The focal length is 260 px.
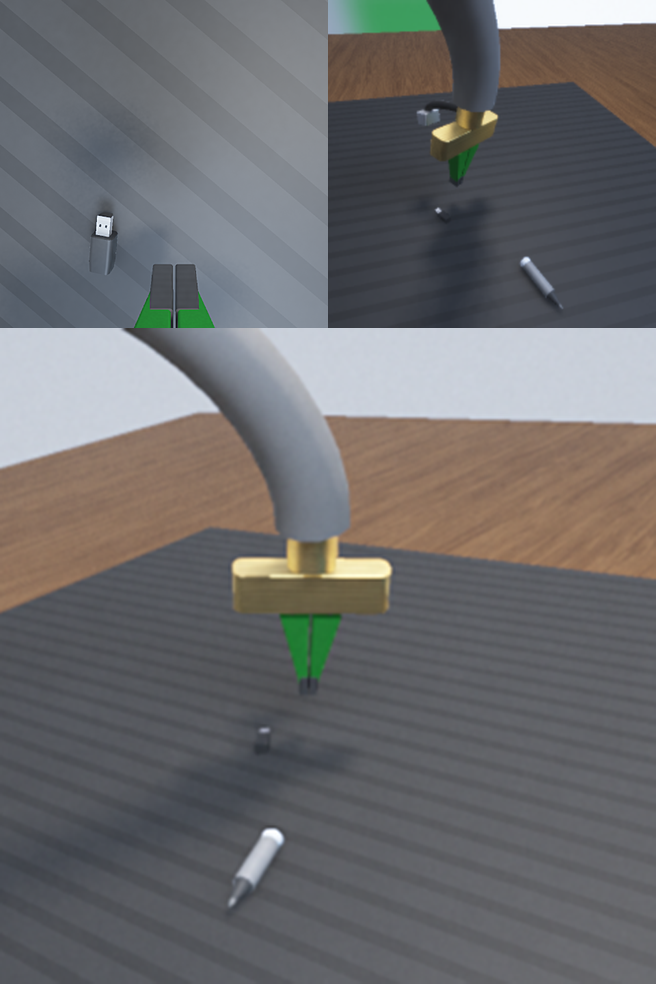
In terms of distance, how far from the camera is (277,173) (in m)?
0.14

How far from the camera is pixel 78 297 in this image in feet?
0.58

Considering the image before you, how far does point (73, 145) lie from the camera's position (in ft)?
0.52

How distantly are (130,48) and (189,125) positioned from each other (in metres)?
0.05

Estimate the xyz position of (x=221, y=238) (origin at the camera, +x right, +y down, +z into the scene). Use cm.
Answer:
(3.4, 4.4, 15.4)

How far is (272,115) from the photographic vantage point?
0.453ft

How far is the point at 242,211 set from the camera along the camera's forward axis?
0.489ft

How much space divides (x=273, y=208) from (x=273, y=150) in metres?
0.03

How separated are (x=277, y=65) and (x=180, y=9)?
58mm

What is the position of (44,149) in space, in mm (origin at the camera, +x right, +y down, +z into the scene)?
(-73, -9, 163)

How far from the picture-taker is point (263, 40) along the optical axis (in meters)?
0.13

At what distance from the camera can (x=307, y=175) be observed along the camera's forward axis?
0.460ft

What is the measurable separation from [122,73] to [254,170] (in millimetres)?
91

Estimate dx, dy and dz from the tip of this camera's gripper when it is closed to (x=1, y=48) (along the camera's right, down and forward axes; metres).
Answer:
(-0.100, -0.117, 0.049)

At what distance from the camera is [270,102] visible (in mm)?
137

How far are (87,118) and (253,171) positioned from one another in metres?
0.10

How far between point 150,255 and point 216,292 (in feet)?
0.15

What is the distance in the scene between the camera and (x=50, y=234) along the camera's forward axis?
172mm

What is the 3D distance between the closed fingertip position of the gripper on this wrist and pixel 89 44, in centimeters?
13.1

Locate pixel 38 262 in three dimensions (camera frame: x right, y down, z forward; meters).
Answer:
(-0.083, 0.065, 0.177)
